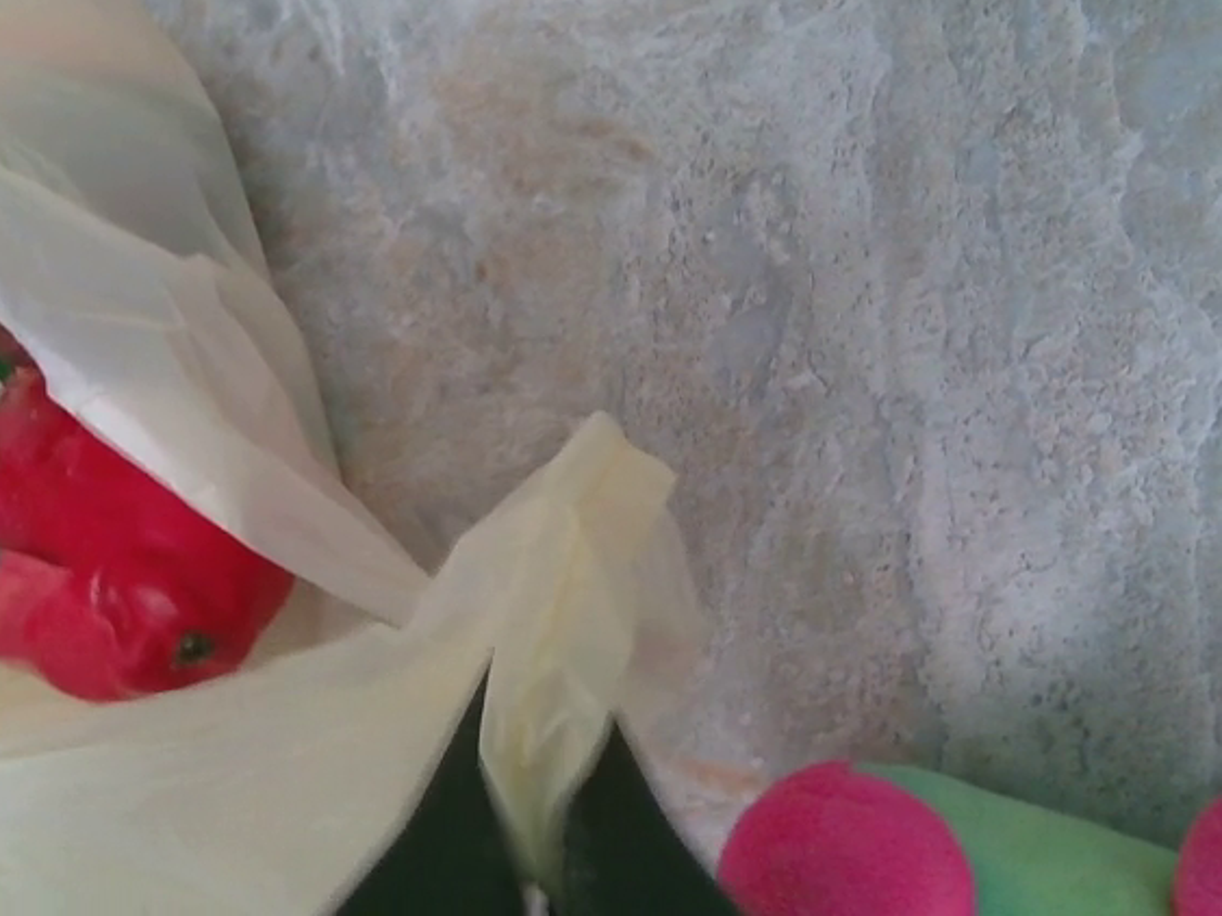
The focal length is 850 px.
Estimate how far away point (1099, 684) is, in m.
0.167
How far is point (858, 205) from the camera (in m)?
0.183
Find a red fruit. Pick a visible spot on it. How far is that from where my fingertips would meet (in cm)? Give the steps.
Where the fingertips would meet: at (536, 692), depth ≈ 9.6 cm
Red fruit: at (834, 841), depth ≈ 13.9 cm
Ahead = object depth - fingertip depth = 13.9 - 9.6 = 4.3 cm
Right of the fingertips ≈ 5.0 cm
Down from the fingertips ≈ 4.0 cm
Total distance = √(ahead² + right² + down²) = √(4.3² + 5.0² + 4.0²) = 7.7 cm
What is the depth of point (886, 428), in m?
0.184
